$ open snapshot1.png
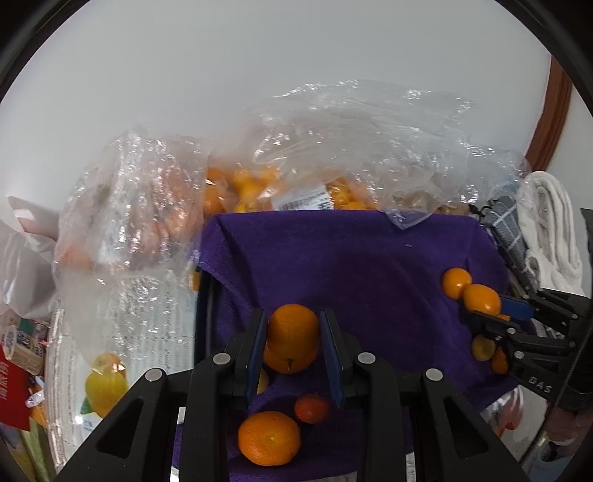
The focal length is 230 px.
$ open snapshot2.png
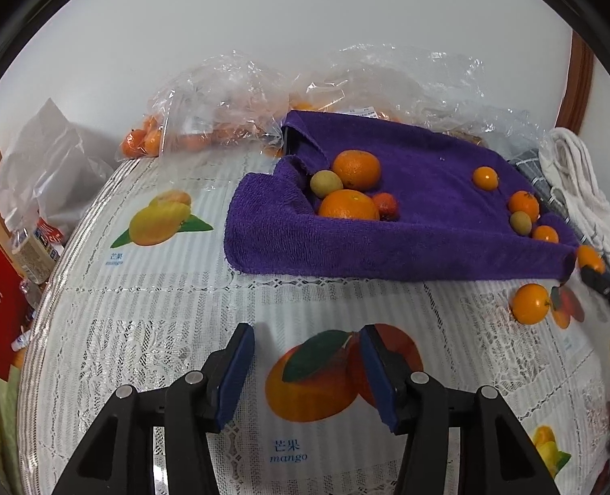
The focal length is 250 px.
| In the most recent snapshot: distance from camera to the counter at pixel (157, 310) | 12.4 centimetres |
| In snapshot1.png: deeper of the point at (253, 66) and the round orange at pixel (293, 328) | the point at (253, 66) |
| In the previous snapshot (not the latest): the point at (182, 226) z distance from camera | 18.3 centimetres |
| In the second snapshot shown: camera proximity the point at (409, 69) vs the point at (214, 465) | the point at (214, 465) |
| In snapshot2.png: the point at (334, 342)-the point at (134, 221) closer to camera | the point at (334, 342) |
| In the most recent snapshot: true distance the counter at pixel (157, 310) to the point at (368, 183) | 18.0 centimetres |
